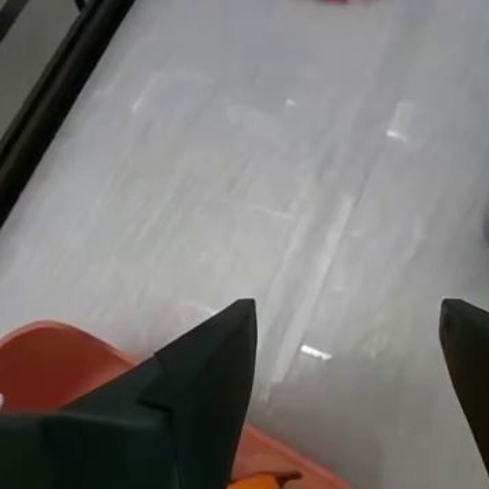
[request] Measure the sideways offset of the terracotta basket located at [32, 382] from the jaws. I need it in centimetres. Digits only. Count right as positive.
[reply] -16.0
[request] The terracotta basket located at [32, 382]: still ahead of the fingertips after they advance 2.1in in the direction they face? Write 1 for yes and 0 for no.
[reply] 1
